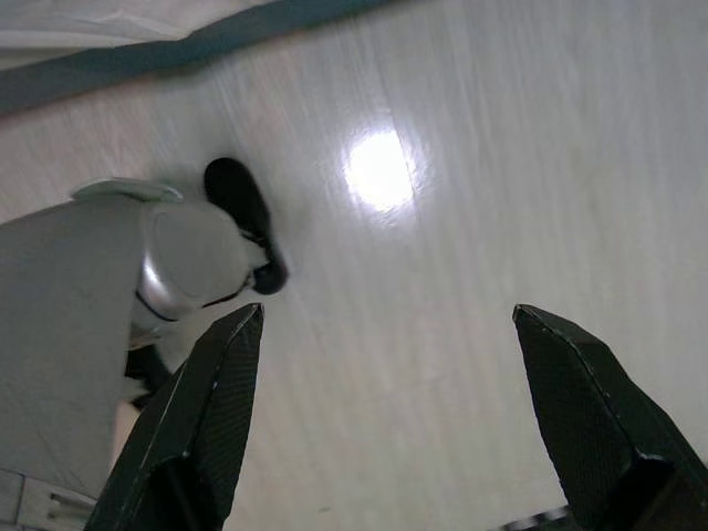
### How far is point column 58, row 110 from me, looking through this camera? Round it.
55 cm

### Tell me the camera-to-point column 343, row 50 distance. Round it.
56 cm

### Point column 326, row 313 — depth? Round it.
64 cm

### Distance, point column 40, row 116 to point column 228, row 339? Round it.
61 cm

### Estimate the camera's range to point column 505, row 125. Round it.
60 cm

